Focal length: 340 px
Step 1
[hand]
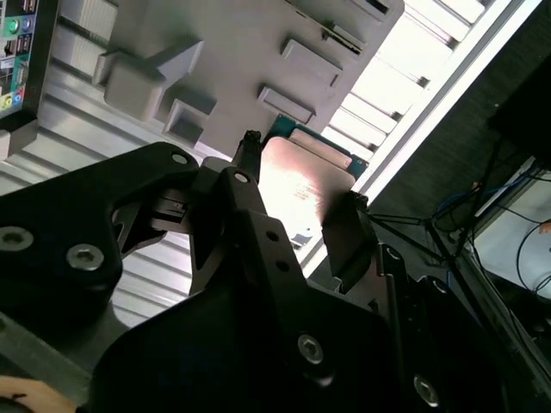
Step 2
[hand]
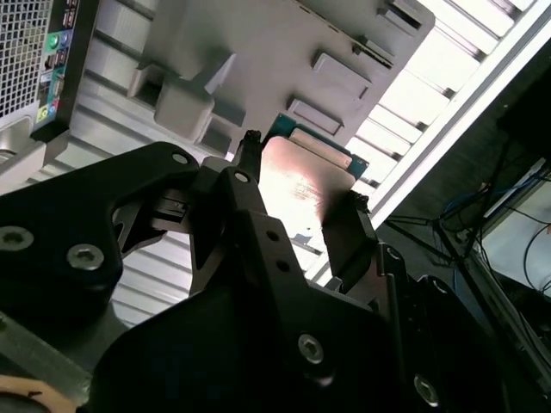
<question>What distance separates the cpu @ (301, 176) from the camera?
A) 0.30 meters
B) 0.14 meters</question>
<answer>B)</answer>
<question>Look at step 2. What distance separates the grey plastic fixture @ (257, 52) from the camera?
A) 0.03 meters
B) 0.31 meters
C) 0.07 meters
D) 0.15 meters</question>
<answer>B)</answer>
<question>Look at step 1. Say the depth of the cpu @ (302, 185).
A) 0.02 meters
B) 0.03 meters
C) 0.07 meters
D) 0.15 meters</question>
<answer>D)</answer>
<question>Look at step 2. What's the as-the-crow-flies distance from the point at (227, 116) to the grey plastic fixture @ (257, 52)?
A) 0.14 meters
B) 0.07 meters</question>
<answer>B)</answer>
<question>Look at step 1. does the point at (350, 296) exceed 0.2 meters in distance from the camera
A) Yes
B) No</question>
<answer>B)</answer>
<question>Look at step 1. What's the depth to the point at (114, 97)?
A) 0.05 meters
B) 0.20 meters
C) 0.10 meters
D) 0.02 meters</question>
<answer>B)</answer>
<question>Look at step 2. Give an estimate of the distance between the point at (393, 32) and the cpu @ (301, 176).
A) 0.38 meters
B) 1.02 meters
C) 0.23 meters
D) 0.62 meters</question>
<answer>C)</answer>
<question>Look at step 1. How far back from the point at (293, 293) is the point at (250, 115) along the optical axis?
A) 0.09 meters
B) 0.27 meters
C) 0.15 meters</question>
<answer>B)</answer>
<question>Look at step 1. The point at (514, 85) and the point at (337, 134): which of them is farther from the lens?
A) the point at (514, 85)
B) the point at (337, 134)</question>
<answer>A)</answer>
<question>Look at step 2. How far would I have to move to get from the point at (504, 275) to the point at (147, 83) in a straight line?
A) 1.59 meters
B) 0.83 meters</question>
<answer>A)</answer>
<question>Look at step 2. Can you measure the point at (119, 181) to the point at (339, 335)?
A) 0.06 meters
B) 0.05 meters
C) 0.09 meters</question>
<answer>A)</answer>
